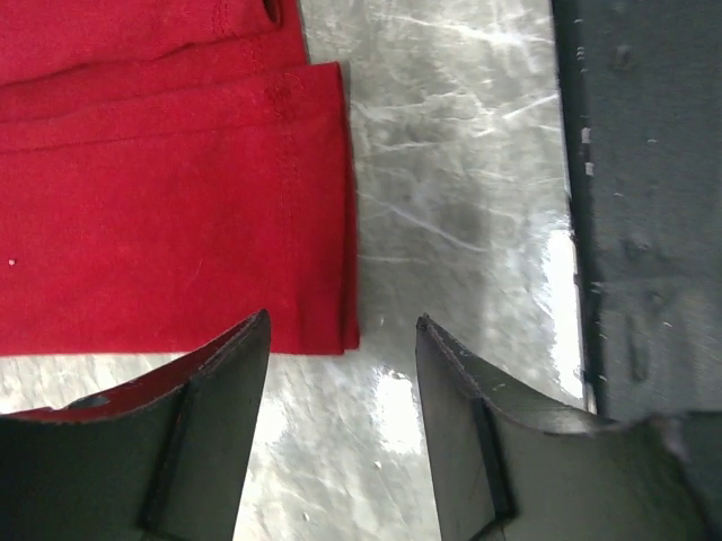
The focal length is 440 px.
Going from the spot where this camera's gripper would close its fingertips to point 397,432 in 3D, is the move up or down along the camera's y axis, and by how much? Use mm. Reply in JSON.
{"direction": "down", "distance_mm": 47}

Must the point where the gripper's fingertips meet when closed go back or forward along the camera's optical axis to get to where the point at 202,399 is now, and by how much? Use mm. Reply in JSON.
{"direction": "back", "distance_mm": 61}

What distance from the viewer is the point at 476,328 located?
16.5 cm

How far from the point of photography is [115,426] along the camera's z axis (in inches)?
2.29

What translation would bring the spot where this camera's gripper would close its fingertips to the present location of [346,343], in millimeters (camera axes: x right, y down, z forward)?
(1, 10, 27)

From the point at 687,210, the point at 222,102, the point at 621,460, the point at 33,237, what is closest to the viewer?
the point at 621,460

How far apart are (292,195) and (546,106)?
96mm

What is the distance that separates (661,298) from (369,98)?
12.2cm

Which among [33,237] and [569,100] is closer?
[569,100]

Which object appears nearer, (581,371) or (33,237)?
(581,371)

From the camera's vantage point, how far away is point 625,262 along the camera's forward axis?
14.8cm

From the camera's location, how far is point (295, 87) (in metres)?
0.164

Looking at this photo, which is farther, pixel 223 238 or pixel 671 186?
pixel 223 238

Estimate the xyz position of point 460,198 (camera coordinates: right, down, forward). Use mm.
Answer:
(37, -27, 160)

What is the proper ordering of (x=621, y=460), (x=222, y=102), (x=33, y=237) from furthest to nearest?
(x=33, y=237) → (x=222, y=102) → (x=621, y=460)

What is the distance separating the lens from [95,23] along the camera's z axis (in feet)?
0.584

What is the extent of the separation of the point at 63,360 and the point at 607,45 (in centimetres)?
26.3

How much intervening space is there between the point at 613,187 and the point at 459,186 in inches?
1.98

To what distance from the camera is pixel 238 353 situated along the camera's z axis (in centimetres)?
11.2

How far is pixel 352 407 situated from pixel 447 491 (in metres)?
0.088

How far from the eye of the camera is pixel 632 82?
140mm

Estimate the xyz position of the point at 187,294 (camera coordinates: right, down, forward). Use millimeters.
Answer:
(-74, 9, 190)

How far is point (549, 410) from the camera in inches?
2.91

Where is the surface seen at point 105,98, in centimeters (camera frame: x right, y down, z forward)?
(-10.7, -7.4, 18.4)

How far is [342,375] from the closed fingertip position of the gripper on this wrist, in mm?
40

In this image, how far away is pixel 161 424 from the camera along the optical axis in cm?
7.1

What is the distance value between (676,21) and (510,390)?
0.130m
